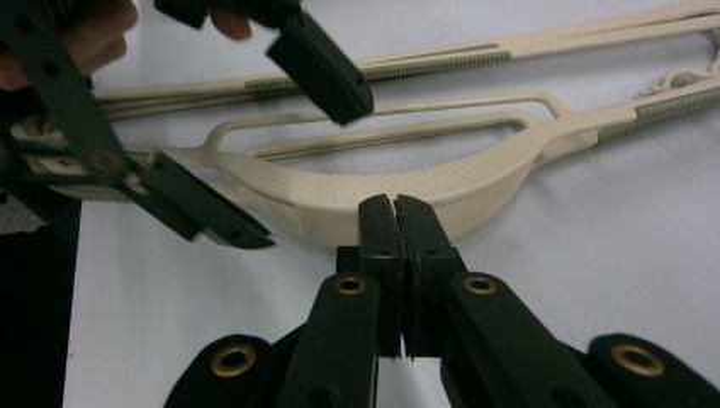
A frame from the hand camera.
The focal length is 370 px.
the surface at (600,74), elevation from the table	0.0 centimetres
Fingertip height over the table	5.1 centimetres
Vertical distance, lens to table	15.0 centimetres
